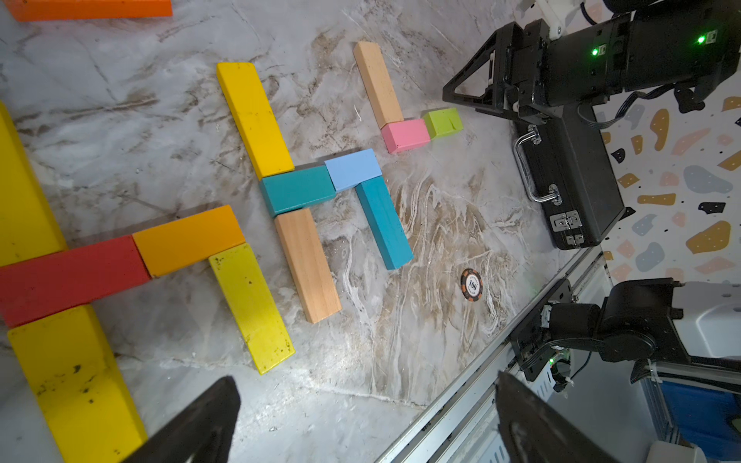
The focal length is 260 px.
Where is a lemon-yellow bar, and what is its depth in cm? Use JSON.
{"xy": [252, 307], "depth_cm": 19.3}
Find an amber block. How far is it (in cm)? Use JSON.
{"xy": [189, 239], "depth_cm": 17.9}
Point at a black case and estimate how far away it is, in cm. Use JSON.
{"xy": [570, 181], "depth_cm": 42.7}
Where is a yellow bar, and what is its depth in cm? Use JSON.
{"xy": [255, 118], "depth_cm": 21.5}
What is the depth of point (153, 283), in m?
0.177
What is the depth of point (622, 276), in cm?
57.5
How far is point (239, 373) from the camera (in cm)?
19.4
